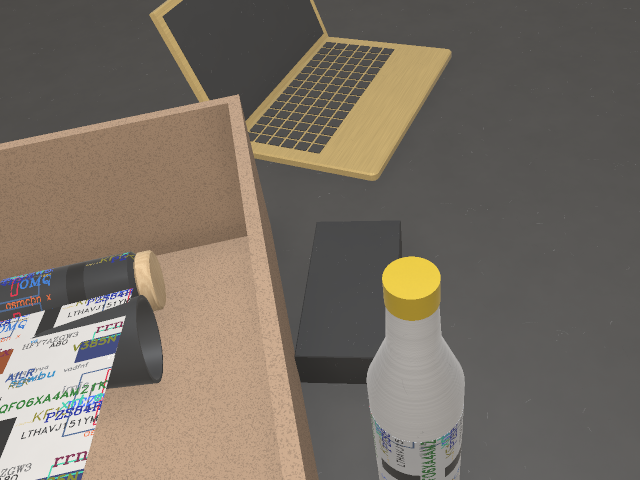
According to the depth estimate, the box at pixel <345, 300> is 57.8 cm from the camera.
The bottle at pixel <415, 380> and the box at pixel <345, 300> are 21.8 cm apart.
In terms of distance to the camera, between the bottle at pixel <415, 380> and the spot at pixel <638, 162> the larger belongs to the spot at pixel <638, 162>.
